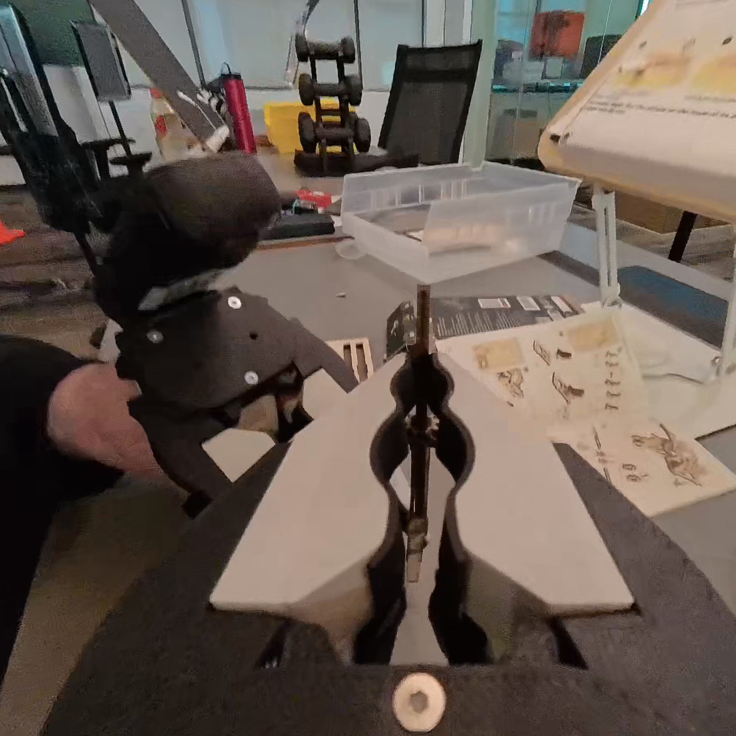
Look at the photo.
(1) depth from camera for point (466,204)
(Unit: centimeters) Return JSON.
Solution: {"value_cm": 53.8}
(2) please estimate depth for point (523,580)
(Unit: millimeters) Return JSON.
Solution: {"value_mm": 62}
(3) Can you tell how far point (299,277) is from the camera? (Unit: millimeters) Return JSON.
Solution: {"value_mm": 621}
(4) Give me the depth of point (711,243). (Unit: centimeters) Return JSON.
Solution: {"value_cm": 283.2}
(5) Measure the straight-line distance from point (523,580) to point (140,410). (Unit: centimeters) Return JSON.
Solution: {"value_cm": 17.6}
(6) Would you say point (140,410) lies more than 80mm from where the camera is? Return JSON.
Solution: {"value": true}
